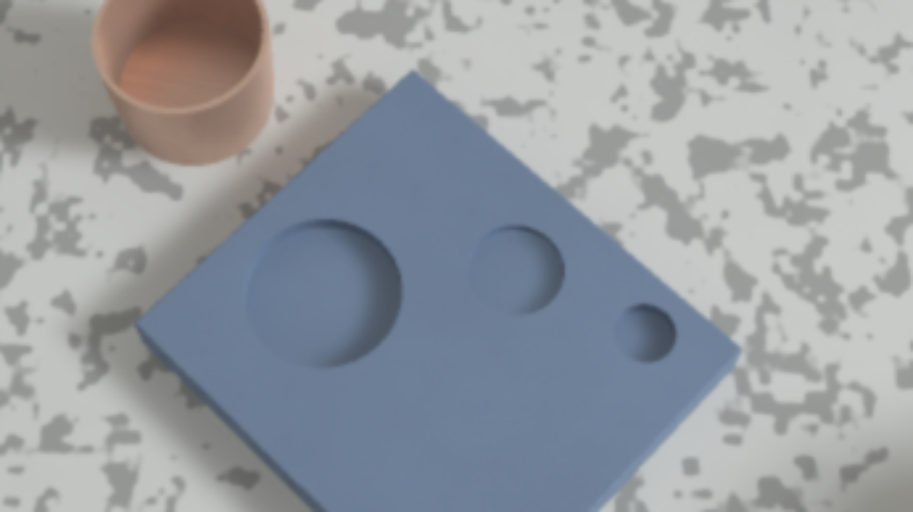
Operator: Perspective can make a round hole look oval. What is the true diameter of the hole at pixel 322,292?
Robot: 4 centimeters
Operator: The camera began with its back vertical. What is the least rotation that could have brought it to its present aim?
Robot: 68 degrees
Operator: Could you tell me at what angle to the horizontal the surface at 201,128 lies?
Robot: 88 degrees
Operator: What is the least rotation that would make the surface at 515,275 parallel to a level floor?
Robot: 0 degrees
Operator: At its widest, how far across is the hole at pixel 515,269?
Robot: 3 centimeters
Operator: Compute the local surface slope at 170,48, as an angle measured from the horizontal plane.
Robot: 0 degrees
